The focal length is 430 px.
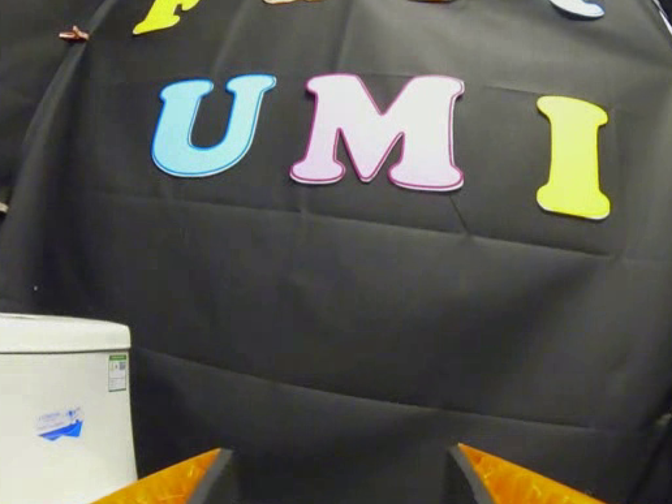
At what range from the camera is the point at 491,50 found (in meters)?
0.922

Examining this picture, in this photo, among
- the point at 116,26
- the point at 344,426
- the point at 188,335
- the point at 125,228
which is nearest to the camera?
the point at 344,426

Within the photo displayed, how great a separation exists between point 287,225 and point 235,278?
0.541ft

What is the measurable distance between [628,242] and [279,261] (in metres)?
0.739

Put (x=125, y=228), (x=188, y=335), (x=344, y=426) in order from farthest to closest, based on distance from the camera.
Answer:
(x=125, y=228) → (x=188, y=335) → (x=344, y=426)

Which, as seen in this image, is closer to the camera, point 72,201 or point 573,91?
point 573,91

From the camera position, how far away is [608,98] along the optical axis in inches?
32.94

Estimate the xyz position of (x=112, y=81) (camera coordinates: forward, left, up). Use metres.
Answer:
(1.123, 0.708, 0.630)

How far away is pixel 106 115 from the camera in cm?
108.0

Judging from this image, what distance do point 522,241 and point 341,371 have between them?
46.1 cm

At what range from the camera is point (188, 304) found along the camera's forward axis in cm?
87.5

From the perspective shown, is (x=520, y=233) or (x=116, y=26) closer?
(x=520, y=233)

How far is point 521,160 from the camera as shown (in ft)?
2.741

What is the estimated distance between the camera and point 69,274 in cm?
95.7

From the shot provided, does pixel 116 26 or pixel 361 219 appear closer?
pixel 361 219

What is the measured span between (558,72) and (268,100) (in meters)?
0.726

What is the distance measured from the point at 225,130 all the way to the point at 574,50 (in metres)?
0.942

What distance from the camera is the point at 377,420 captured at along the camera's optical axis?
2.457 feet

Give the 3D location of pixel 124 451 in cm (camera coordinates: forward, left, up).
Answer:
(53.7, 33.4, -34.9)

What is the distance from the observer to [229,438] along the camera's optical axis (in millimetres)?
784

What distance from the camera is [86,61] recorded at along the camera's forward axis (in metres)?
1.187

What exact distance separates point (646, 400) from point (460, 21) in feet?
3.761

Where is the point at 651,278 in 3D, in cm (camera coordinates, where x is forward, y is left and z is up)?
(72.0, -66.3, -5.2)
